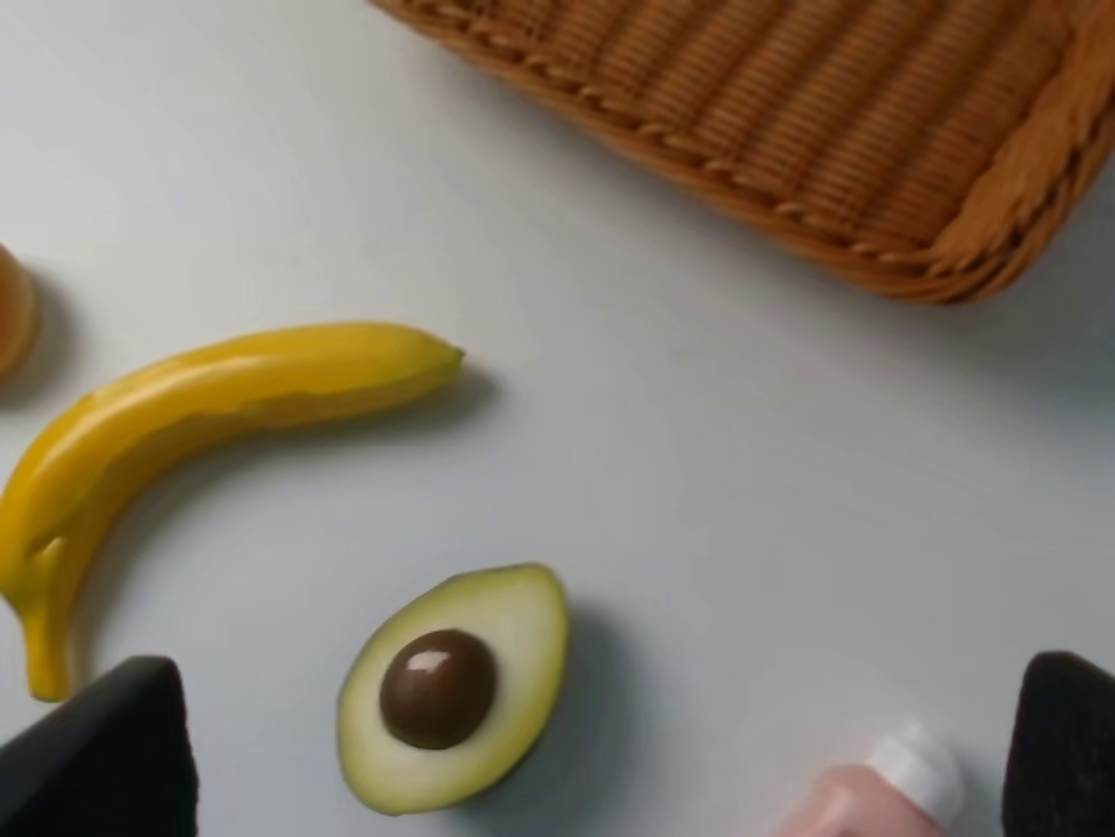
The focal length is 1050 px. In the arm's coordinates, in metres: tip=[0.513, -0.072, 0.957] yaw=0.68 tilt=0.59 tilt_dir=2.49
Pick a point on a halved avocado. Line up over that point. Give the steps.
Halved avocado: pixel (457, 689)
Spot straight below the gripper: (676, 639)
Gap right in the picture ≈ -0.065 m
Gap up in the picture ≈ -0.013 m
Picture right, in the arm's axes = (cos(yaw), sin(yaw)) = (cos(0.68), sin(0.68)) = (0.778, 0.629)
Picture up, in the arm's axes = (-sin(yaw), cos(yaw)) = (-0.629, 0.778)
Move = gap right × picture right + gap up × picture up = -0.065 × (0.778, 0.629) + (-0.013) × (-0.629, 0.778) = (-0.042, -0.051) m
Goal = tip + move = (0.513, -0.072) + (-0.042, -0.051) = (0.471, -0.123) m
Length of the move = √((-0.042)² + (-0.051)²) = 0.066 m
Lined up to begin with (within 0.02 m)? 0.066 ≥ 0.02, so no
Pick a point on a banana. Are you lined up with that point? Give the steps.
Banana: pixel (211, 410)
Spot straight below the gripper: (676, 639)
Gap right in the picture ≈ -0.153 m
Gap up in the picture ≈ 0.078 m
Picture right, in the arm's axes = (cos(yaw), sin(yaw)) = (cos(0.68), sin(0.68)) = (0.778, 0.629)
Picture up, in the arm's axes = (-sin(yaw), cos(yaw)) = (-0.629, 0.778)
Move = gap right × picture right + gap up × picture up = -0.153 × (0.778, 0.629) + 0.078 × (-0.629, 0.778) = (-0.168, -0.036) m
Goal = tip + move = (0.513, -0.072) + (-0.168, -0.036) = (0.345, -0.108) m
Length of the move = √((-0.168)² + (-0.036)²) = 0.172 m
Lined up (within 0.02 m)? 0.172 ≥ 0.02, so no
